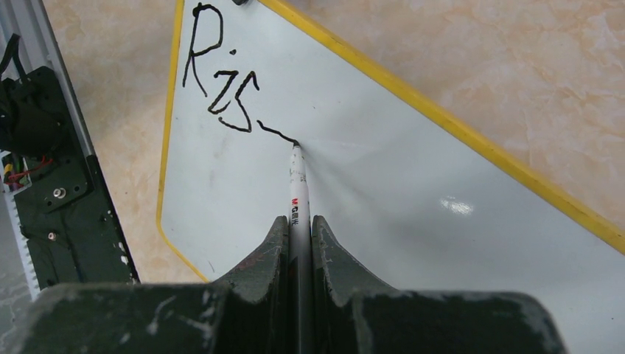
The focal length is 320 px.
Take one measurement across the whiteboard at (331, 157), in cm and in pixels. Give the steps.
Real span ≈ 26.0 cm
Opposite edges: (166, 125), (583, 207)
Span in pixels = √((583 - 166)² + (207 - 125)²) = 425 px
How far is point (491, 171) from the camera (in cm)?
13.5
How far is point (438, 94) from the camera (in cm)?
36.3
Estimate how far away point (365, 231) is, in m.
0.18
